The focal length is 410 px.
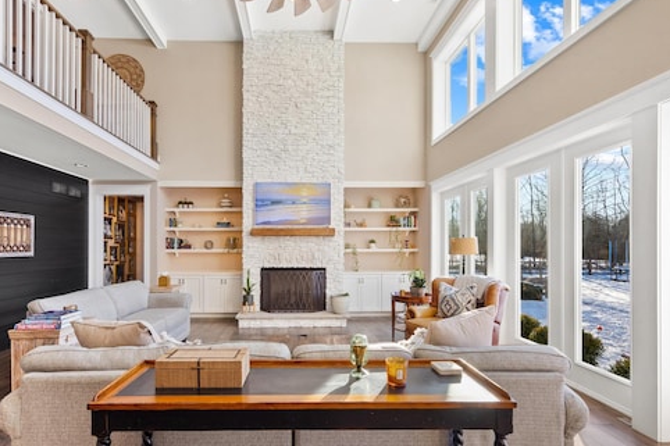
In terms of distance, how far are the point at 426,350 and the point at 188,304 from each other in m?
4.11

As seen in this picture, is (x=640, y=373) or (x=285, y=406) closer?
(x=285, y=406)

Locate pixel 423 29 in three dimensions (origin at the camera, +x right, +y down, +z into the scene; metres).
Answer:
(1.43, -3.19, 7.19)

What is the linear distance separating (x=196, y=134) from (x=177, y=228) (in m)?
1.70

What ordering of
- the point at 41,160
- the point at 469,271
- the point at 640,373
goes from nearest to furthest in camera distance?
the point at 640,373
the point at 41,160
the point at 469,271

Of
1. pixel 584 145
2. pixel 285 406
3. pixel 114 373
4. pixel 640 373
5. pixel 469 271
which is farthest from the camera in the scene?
pixel 469 271

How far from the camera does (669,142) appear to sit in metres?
2.91

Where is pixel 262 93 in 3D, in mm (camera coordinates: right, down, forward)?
(-1267, -2183, 7046)

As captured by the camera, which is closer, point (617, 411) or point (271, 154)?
point (617, 411)

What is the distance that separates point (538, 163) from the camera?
14.8ft

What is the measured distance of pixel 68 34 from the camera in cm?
419

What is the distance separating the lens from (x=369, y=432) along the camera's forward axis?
177cm

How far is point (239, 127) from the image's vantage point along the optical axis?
7.30 m

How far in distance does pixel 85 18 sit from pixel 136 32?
2.58 ft

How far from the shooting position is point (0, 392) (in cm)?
331

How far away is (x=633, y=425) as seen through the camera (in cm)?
295

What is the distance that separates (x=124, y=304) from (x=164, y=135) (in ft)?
12.2

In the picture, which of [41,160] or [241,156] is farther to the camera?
[241,156]

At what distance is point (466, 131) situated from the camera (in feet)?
19.5

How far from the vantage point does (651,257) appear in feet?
9.59

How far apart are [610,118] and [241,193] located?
569cm

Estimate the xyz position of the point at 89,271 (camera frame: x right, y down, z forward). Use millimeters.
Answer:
(-4202, 833, 6687)

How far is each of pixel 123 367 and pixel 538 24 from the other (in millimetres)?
4918
